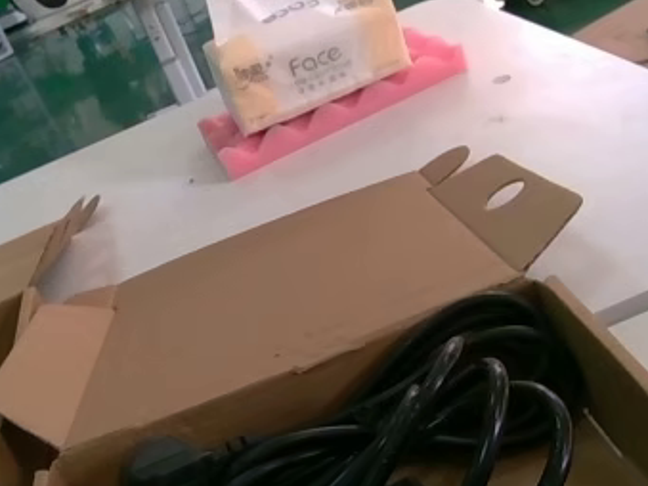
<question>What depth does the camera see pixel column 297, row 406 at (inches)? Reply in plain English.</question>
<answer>Relative to the camera, pixel column 297, row 406 sits at a depth of 13.9 inches.</answer>
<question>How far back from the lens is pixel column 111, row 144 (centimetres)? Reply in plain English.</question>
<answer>Pixel column 111, row 144 has a depth from the camera of 83.3 centimetres.</answer>
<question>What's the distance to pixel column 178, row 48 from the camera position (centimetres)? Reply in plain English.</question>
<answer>Seen from the camera, pixel column 178, row 48 lies at a depth of 209.5 centimetres.</answer>
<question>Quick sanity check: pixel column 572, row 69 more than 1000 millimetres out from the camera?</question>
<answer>No</answer>
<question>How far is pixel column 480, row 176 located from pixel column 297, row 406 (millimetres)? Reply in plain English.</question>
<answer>From pixel column 480, row 176 to pixel column 297, row 406 it is 196 millimetres.</answer>
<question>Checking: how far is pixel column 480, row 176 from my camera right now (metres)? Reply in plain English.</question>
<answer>Pixel column 480, row 176 appears at a camera distance of 0.467 metres.</answer>
